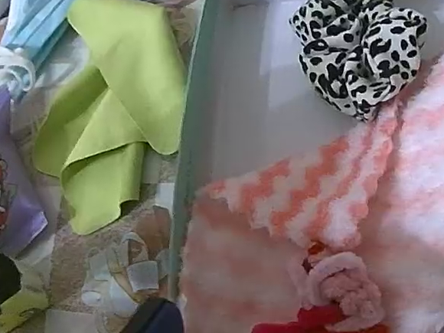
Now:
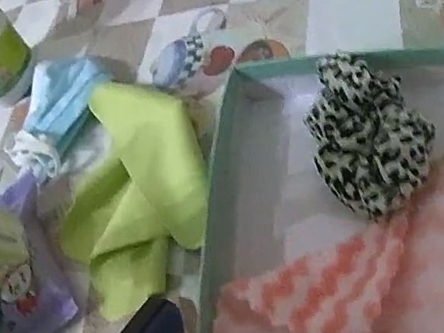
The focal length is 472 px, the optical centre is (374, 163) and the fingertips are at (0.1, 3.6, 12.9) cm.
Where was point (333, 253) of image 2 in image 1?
[316, 155]
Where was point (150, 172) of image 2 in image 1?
[128, 79]
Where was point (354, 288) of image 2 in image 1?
[339, 187]
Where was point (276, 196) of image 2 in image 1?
[258, 99]
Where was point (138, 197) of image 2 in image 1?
[114, 104]
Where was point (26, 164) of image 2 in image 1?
[1, 79]
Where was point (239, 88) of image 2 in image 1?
out of view
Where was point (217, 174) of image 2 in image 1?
[197, 74]
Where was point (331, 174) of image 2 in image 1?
[317, 71]
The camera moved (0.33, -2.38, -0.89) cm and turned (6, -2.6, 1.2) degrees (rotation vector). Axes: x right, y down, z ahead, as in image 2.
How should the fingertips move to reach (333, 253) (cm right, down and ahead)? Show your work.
In image 1: (316, 155)
Lens distortion: small
Without the rotation = (316, 155) rotated by (-6, 2.6, -1.2) degrees = (338, 205)
Shift in y = 205 − 253 = -48 px
Pixels from centre = 205 − 163 = 42 px
Depth = (focal length × move down − pixels from centre × move ahead) / shift = (472 × (-2.38) − 42 × (-0.89)) / (-48) = (-1123.36 − (-37.38)) / (-48) = -1085.98 / (-48) = 22.6 cm
Right of the camera = (x − centre x) × depth / focal length = (333 − 374) × 22.6 / 472 = -2.0 cm
Down from the camera = (y − centre y) × depth / focal length = (253 − 163) × 22.6 / 472 = 4.3 cm
From the fingertips = (right, down, depth) − fingertips = (-2.0, 4.3, 22.6) − (0.1, 3.6, 12.9) = (-2.1, 0.7, 9.7) cm
If I closed now, would that point be between the fingertips? no
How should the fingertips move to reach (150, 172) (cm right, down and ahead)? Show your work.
In image 1: (128, 79)
Lens distortion: too large to triangulate
Estimated depth ≈ 24.8 cm
Right of the camera ≈ -12.8 cm
Down from the camera ≈ 0.5 cm
From the fingertips = (right, down, depth) − fingertips = (-12.8, 0.5, 24.8) − (0.1, 3.6, 12.9) = (-12.9, -3.1, 11.9) cm
If I closed now, would that point be between the fingertips? no
